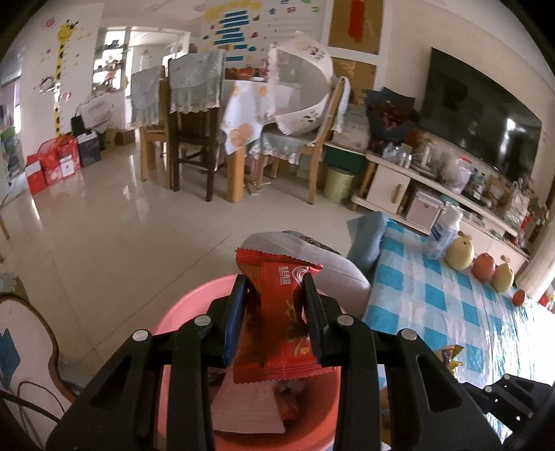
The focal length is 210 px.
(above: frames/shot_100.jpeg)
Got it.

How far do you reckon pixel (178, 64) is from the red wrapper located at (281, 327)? Approx. 135.2 cm
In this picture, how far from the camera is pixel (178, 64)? Approx. 86.0 cm
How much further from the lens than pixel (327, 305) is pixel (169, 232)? Approx. 98.0 cm
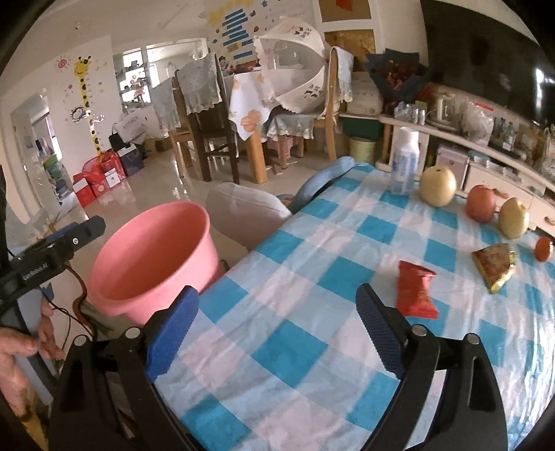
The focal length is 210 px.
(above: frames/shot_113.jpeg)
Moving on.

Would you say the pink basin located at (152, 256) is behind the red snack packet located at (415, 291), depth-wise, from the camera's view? Yep
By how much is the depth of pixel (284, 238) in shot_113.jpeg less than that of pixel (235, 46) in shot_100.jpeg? 124.7 cm
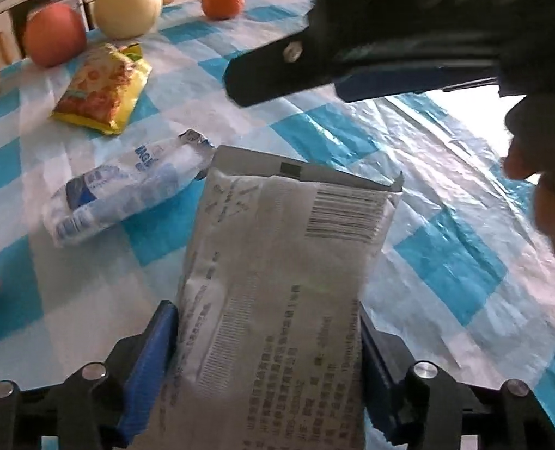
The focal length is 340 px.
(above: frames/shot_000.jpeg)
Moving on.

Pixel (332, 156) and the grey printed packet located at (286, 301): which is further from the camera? Pixel (332, 156)
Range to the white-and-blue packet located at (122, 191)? Approx. 14.4 cm
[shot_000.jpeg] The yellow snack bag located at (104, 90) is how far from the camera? Approx. 21.1 cm
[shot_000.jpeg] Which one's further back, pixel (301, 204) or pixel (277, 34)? Pixel (277, 34)
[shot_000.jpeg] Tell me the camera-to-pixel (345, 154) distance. Approx. 20.5 cm
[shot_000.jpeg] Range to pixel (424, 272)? Approx. 15.8 cm
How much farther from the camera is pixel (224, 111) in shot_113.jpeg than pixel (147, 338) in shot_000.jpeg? 103.7 cm
